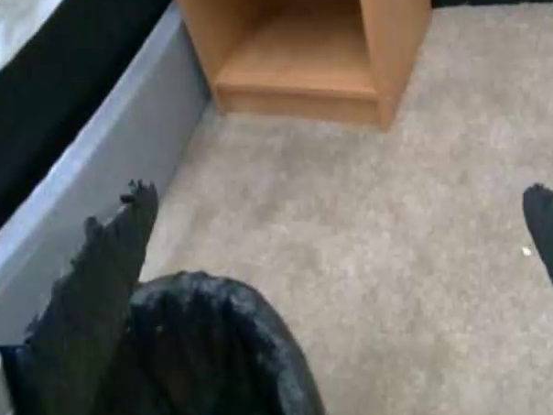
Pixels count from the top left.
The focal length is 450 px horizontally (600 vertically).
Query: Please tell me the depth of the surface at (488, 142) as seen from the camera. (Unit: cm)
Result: 71.3
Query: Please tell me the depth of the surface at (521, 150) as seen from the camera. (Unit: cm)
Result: 68.1
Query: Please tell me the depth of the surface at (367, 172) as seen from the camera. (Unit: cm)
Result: 76.7
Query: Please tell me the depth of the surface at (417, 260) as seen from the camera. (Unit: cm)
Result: 64.1
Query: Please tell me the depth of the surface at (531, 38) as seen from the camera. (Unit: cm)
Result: 80.9
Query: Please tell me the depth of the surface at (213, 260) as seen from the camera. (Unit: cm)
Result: 77.4
